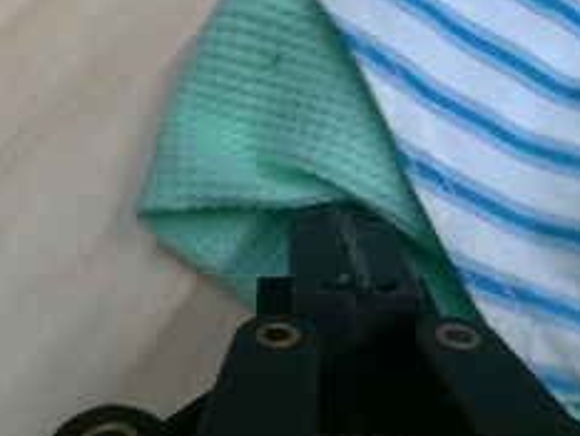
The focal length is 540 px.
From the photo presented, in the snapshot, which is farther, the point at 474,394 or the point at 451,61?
the point at 451,61

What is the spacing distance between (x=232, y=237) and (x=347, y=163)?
0.025 metres

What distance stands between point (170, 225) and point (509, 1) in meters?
0.098

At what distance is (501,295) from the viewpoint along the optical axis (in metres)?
0.094

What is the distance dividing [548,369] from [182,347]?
0.067 m

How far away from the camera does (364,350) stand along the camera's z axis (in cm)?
7.7

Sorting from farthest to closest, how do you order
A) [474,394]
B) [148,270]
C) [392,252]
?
1. [148,270]
2. [392,252]
3. [474,394]

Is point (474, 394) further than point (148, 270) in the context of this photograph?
No

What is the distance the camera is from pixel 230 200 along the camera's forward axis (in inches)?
3.66

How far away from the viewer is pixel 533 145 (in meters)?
0.105

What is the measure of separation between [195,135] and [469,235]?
0.197 feet

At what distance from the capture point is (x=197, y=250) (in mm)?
109

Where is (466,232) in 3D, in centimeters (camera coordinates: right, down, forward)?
(3.1, 0.3, 9.6)

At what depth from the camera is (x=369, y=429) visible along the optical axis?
7.8 centimetres

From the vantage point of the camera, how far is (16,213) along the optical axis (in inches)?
4.38

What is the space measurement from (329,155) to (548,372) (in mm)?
53

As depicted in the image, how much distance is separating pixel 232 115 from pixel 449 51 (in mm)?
52

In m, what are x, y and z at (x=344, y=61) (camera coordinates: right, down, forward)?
(0.012, -0.035, 0.119)

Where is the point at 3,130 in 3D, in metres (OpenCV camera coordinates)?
(-0.062, -0.019, 0.116)

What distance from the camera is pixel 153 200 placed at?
0.370 ft

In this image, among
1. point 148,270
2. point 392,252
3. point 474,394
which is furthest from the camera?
point 148,270

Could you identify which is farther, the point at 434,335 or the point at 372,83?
the point at 372,83

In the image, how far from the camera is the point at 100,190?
4.49 inches
